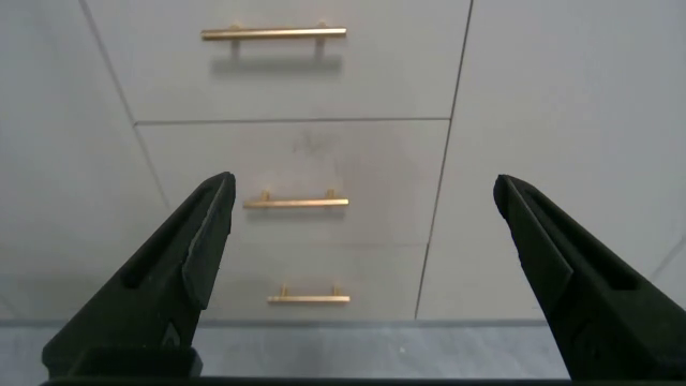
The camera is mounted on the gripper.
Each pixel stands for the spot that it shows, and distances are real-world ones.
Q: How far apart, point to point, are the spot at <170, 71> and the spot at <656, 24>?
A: 540 millimetres
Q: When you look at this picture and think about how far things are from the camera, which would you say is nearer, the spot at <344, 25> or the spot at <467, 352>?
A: the spot at <344, 25>
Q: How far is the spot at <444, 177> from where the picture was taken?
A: 500 millimetres
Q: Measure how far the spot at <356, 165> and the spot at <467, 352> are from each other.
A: 537 millimetres
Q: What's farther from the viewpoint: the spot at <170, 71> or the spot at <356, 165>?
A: the spot at <356, 165>
